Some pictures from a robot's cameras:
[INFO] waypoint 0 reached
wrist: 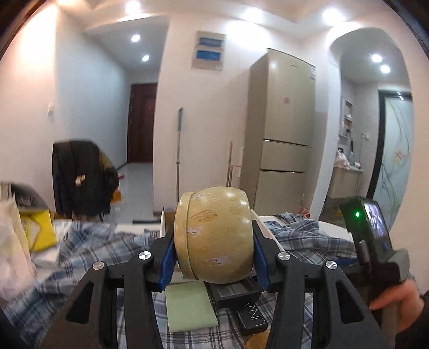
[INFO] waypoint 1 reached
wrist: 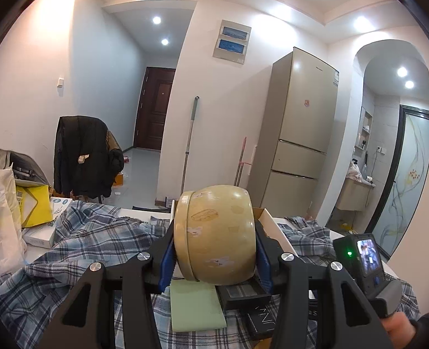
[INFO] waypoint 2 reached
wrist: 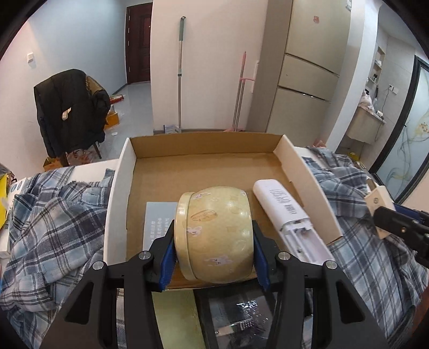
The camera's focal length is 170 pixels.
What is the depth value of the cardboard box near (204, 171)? Maybe 226mm.
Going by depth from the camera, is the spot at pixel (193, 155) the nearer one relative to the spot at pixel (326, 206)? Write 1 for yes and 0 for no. 0
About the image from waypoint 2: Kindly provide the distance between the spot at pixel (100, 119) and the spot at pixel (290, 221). Approximately 1347mm.
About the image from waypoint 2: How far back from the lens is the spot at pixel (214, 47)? 1021mm, roughly.
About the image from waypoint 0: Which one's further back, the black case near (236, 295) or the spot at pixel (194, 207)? The black case near (236, 295) is the more distant one.
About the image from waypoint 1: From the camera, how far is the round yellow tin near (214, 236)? 84mm or so.
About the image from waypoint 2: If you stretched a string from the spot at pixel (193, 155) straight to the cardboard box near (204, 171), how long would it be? Roughly 35mm.
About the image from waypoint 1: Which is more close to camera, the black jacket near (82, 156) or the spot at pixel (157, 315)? That's the spot at pixel (157, 315).
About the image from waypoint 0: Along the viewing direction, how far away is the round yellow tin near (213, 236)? I'd say 85mm.
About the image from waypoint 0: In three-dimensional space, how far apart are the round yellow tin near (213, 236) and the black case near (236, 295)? Best guess: 178mm.
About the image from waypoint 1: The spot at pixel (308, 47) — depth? Roughly 1381mm from the viewpoint.
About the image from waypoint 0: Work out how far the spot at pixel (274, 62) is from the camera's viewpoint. Depth: 1028mm.
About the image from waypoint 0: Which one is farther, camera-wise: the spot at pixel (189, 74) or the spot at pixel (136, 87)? The spot at pixel (136, 87).
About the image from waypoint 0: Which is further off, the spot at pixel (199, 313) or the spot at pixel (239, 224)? The spot at pixel (199, 313) is farther.
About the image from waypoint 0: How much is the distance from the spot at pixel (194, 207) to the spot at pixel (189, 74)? That's roughly 1710mm.
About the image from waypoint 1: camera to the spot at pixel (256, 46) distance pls That's 1366mm.
